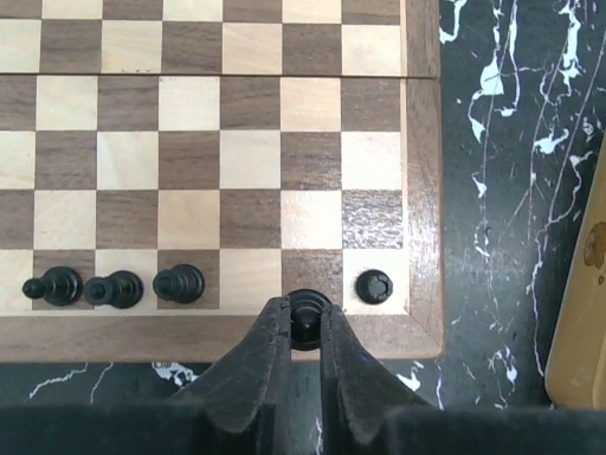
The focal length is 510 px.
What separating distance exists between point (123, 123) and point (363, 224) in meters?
0.131

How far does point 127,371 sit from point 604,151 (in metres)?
0.290

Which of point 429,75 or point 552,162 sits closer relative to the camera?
point 429,75

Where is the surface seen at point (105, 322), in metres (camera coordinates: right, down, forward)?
(-0.097, 0.047, 0.251)

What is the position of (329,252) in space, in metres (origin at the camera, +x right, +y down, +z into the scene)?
(0.013, 0.013, 0.257)

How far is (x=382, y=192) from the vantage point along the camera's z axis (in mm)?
260

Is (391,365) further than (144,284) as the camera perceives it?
Yes

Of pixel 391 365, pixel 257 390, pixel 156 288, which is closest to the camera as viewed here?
pixel 257 390

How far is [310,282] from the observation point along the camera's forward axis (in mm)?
255

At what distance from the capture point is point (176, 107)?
0.263 meters

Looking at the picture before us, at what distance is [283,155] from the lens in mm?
261

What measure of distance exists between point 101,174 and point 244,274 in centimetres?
8.7

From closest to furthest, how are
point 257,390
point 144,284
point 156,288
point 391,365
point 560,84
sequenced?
point 257,390, point 156,288, point 144,284, point 391,365, point 560,84

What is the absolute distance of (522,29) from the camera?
0.299 metres

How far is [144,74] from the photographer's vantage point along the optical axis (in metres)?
0.264

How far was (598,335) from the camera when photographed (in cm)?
23.8

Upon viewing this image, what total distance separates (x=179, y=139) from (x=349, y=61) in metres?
0.096

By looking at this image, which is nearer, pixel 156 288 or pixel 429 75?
pixel 156 288

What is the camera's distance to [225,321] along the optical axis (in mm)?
252

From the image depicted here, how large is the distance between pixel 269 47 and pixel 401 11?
7.2 centimetres

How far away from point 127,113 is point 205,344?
122 millimetres

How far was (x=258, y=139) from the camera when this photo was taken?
0.859 feet

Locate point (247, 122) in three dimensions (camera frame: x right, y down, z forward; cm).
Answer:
(-2.8, -5.3, 26.3)
